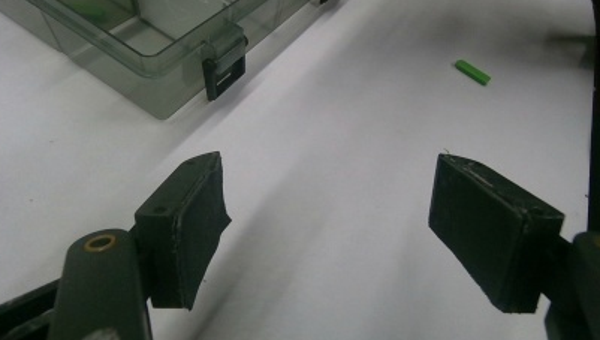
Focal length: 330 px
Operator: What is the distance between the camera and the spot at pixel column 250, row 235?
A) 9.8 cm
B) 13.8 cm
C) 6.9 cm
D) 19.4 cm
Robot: B
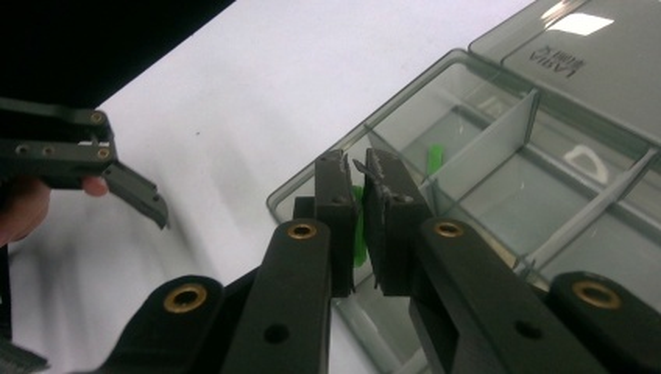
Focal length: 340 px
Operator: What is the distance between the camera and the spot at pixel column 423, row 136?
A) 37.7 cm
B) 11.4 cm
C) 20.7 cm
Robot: C
